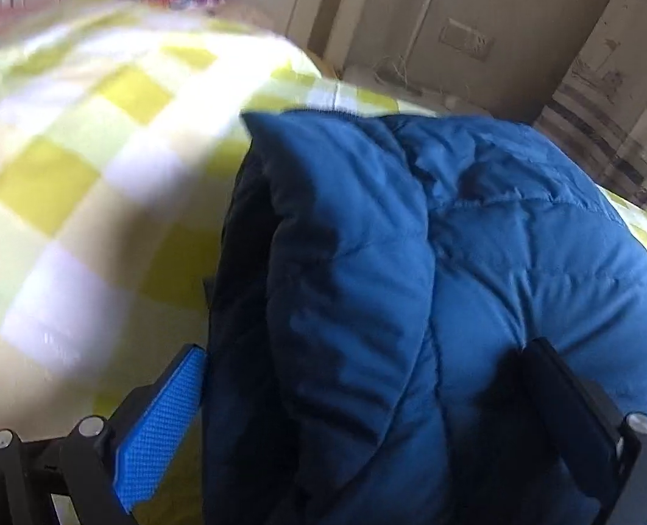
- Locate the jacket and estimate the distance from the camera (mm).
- (488, 268), 115 mm
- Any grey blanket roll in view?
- no
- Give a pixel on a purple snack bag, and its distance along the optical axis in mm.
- no purple snack bag visible
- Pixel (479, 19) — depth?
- 907 mm
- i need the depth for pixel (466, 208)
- 128 mm
